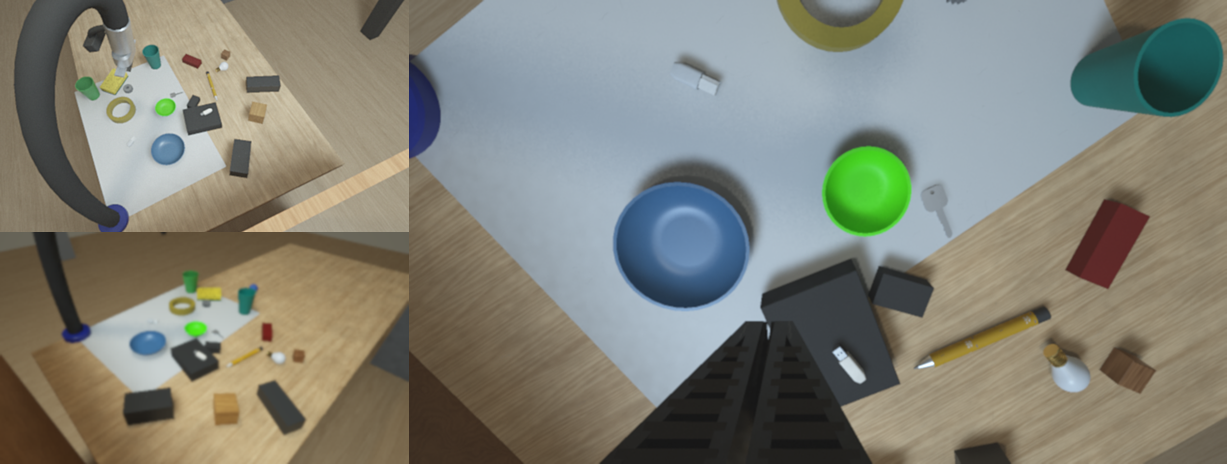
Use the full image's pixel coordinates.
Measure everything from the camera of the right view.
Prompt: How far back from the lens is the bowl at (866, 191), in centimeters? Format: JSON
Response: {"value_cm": 40.9}

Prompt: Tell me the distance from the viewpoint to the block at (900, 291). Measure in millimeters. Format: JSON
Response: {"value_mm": 415}

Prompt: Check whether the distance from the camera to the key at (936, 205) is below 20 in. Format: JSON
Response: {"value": true}

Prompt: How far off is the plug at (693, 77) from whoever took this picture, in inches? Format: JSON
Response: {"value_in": 14.4}

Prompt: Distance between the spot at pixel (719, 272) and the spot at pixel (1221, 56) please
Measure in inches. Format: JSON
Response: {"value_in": 16.8}

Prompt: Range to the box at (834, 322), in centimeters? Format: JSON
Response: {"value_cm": 40.5}

